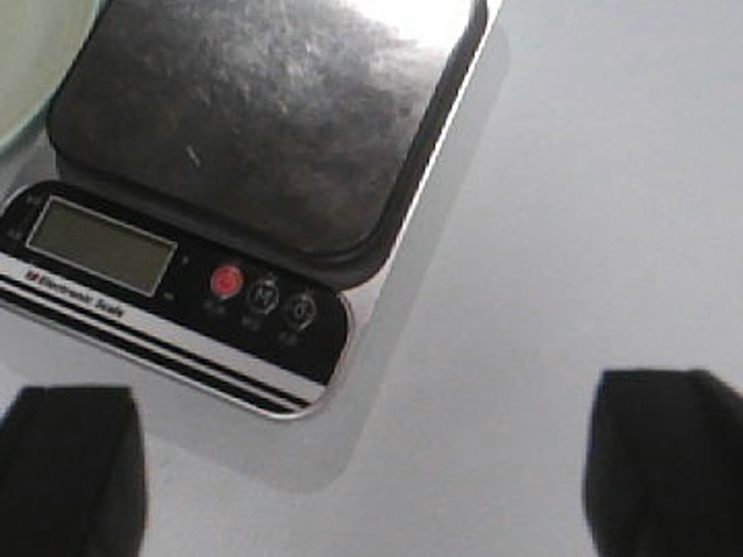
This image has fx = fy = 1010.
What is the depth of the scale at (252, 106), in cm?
38.8
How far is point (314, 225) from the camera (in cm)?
35.7
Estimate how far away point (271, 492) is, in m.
0.360
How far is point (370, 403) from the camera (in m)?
0.368
